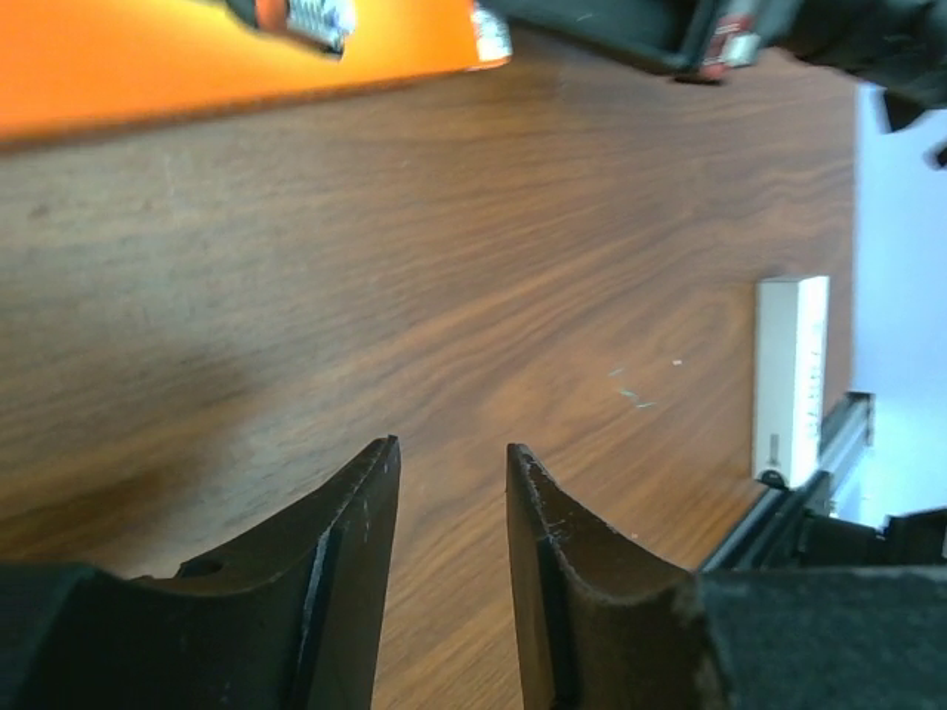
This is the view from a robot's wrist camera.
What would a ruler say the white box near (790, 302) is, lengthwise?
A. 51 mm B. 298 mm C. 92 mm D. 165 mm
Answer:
D. 165 mm
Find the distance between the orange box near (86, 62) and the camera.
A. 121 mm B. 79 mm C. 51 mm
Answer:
A. 121 mm
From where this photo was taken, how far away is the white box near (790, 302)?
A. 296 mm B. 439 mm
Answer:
B. 439 mm
